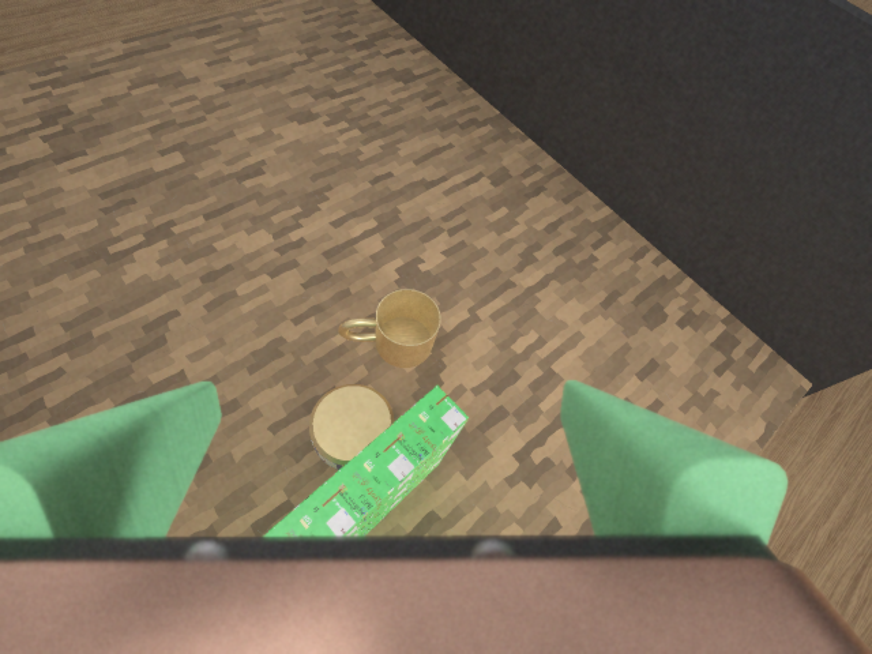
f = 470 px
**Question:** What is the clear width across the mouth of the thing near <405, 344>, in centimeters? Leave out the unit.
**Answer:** 6.8

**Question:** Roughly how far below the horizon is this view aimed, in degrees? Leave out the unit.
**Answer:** 60

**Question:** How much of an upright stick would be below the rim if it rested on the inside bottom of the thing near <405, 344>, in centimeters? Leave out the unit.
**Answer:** 5.8

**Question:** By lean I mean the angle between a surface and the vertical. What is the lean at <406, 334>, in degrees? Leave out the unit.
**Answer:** 90

